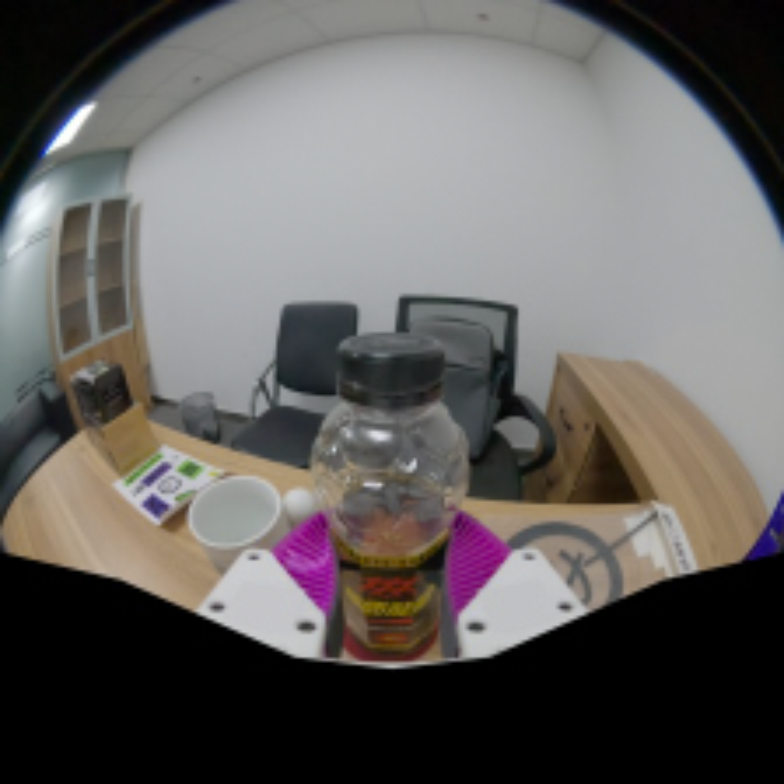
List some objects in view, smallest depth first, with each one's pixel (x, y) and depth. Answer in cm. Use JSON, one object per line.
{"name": "white egg", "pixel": [299, 502], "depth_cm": 24.5}
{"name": "white cup", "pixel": [232, 516], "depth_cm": 25.1}
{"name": "wooden cabinet", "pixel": [582, 470], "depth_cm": 67.5}
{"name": "black office chair", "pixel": [481, 337], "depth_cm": 89.0}
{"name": "black backpack", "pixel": [474, 372], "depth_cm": 91.5}
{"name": "black office chair", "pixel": [309, 337], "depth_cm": 125.6}

